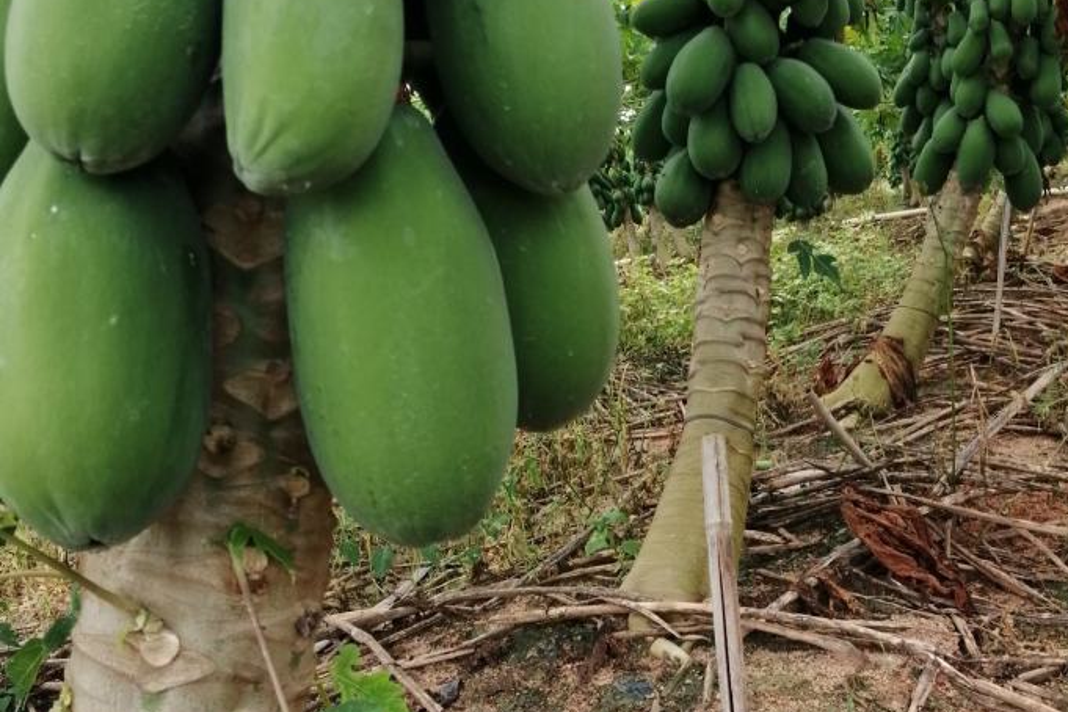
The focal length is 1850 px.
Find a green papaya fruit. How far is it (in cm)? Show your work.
Location: (403, 342)
Opposite edges: (397, 107), (424, 543)
Size in the image = √((424 - 397)² + (543 - 107)²) = 437 px
Physical size ≈ 24.7 cm
Depth = focal length × physical size / size in the image = 1850 × 24.7 / 437 = 104.6 cm
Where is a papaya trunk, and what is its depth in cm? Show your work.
Location: (715, 397)
Opposite edges: (675, 598), (751, 203)
Size in the image = √((751 - 675)² + (598 - 203)²) = 402 px
Physical size ≈ 58.8 cm
Depth = focal length × physical size / size in the image = 1850 × 58.8 / 402 = 270.6 cm
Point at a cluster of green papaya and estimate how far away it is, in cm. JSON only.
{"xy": [759, 8], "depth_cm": 279.5}
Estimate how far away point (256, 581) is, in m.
1.120
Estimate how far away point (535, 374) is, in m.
1.153
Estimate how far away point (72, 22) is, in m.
1.005
